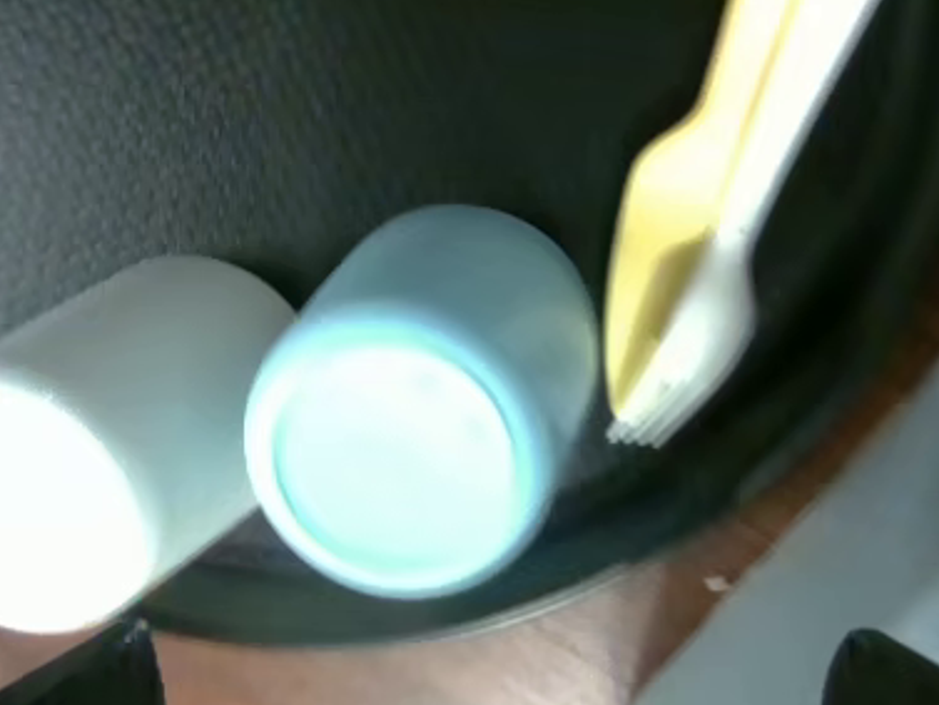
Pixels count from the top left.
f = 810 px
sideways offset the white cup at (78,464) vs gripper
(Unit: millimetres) That's 78 mm left.
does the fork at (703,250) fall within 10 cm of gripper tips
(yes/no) no
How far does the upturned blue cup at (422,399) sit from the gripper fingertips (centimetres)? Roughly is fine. About 5 cm from the upturned blue cup at (422,399).
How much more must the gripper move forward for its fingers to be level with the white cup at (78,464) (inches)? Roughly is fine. Close to 2 in.
